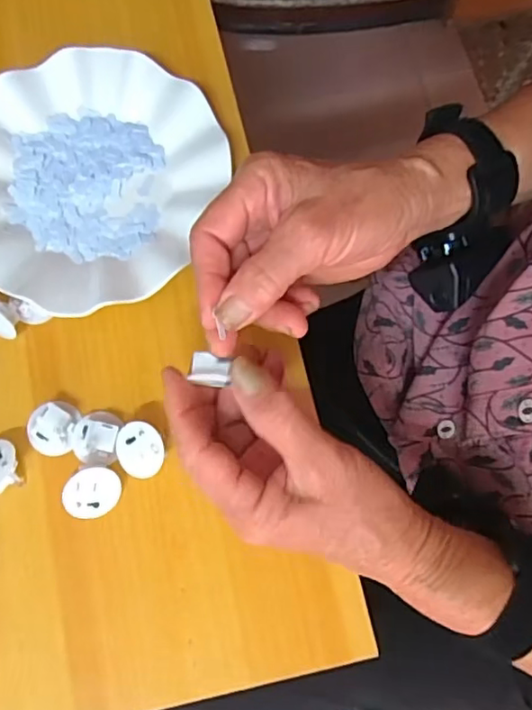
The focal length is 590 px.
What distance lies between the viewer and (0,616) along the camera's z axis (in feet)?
1.104

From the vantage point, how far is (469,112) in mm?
1047

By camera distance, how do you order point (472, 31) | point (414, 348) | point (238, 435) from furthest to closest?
point (472, 31) > point (414, 348) > point (238, 435)

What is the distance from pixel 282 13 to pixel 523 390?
3.108 ft

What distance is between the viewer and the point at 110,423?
0.352 metres

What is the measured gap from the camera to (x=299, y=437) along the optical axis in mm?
275

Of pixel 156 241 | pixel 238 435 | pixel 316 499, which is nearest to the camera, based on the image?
pixel 316 499

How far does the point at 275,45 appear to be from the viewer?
3.585ft

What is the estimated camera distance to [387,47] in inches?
42.91

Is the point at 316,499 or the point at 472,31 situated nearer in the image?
the point at 316,499

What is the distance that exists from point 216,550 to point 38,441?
0.412 feet

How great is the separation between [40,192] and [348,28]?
2.876 feet

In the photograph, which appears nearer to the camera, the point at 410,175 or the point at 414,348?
the point at 410,175

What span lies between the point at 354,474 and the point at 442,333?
0.173 m

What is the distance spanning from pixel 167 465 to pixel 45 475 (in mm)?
76

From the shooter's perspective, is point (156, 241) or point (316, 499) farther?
point (156, 241)

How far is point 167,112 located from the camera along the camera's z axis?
0.409m

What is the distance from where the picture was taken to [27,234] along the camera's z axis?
0.388m

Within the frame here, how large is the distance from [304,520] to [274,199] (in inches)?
6.00

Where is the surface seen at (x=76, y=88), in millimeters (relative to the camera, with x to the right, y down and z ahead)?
(-133, -187, 410)

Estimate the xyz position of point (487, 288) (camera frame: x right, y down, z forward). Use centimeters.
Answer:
(14.5, -4.3, 39.6)

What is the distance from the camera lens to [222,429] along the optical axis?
1.068ft

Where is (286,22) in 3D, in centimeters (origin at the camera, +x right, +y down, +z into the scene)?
(3.6, -59.1, 105.7)
